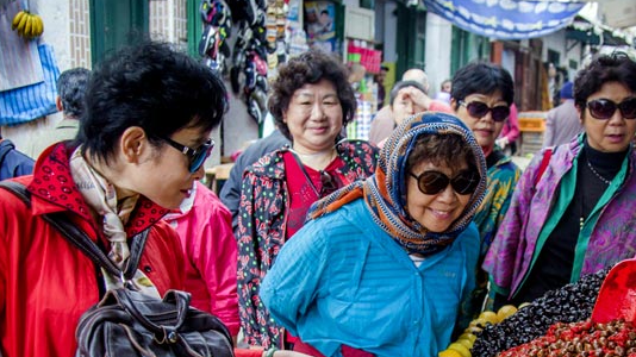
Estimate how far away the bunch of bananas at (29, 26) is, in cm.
587.1
